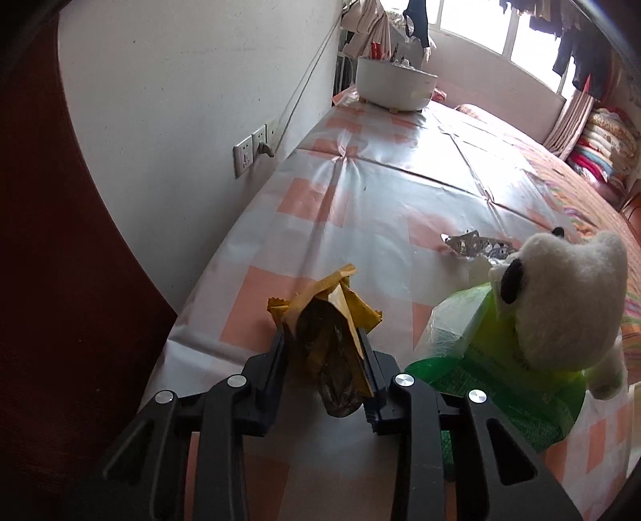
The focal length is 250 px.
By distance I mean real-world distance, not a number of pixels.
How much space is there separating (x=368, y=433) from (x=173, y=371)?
110 millimetres

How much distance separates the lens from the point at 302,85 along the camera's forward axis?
28.95 inches

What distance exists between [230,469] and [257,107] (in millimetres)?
686

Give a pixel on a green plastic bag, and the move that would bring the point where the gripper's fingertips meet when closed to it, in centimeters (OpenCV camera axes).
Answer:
[480, 360], offset (8.8, 1.3, -2.4)

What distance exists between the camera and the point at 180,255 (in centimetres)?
42.2

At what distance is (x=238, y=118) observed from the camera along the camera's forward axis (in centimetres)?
46.1

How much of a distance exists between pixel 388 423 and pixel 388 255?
5.27 inches

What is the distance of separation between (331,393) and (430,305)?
0.099m

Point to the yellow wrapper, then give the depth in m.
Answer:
(327, 320), 0.095 m

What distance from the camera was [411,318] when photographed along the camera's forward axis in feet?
0.491

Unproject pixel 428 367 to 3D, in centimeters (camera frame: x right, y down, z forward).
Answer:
(5.2, 4.5, 10.3)

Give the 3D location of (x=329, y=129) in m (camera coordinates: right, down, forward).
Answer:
(0.014, -0.214, 0.325)

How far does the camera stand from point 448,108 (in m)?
0.644

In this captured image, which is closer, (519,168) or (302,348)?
(302,348)

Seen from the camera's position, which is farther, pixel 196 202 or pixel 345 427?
pixel 196 202

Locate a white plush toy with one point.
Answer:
(568, 304)

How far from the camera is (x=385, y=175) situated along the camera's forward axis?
25.4cm

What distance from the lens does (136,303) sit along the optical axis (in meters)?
0.147

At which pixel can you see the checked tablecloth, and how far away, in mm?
(360,192), 226 mm

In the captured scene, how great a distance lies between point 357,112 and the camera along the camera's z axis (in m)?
0.407

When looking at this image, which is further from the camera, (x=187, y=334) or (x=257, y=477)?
(x=187, y=334)
